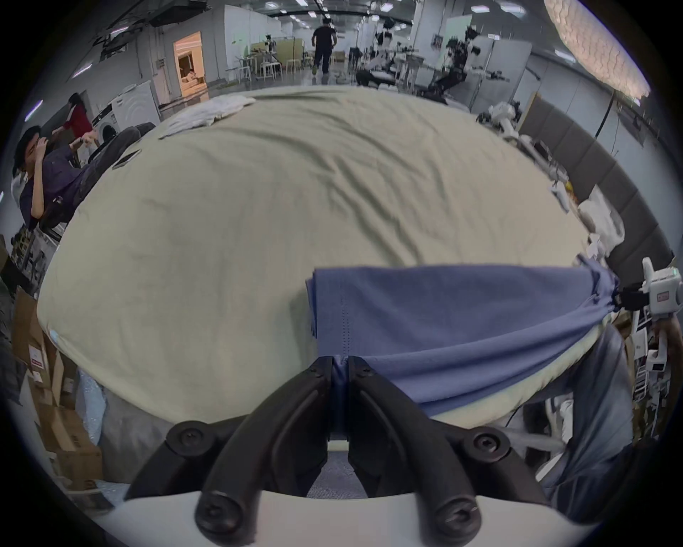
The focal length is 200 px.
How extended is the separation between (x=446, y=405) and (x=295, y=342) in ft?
0.456

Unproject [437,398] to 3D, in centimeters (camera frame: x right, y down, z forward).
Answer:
(7.6, 9.9, 13.0)

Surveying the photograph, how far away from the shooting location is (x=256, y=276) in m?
0.165

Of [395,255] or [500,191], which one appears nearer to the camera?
[395,255]

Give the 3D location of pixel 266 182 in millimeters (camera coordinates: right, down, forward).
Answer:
(-94, -115, 225)

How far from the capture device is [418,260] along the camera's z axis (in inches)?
7.40

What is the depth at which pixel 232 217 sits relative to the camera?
0.194 meters

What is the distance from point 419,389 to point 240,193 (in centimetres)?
27.4

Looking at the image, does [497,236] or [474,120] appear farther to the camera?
[474,120]

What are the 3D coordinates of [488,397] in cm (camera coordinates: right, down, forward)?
(14.3, 12.0, 13.8)

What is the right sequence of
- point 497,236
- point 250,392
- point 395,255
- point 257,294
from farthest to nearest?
point 497,236, point 395,255, point 257,294, point 250,392

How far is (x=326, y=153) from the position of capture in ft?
0.873

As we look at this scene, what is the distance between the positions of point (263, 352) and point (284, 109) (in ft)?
1.793

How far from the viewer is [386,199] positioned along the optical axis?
0.737ft

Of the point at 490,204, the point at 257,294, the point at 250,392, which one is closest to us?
the point at 250,392

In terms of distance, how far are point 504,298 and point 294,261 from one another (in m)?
0.223

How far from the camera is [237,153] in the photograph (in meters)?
0.262

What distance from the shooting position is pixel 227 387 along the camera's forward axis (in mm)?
119

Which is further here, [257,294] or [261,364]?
[257,294]

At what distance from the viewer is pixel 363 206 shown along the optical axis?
21.5cm

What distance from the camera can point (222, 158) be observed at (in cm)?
25.5

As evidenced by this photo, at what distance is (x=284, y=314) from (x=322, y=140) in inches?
11.41

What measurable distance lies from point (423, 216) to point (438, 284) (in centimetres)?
9.1
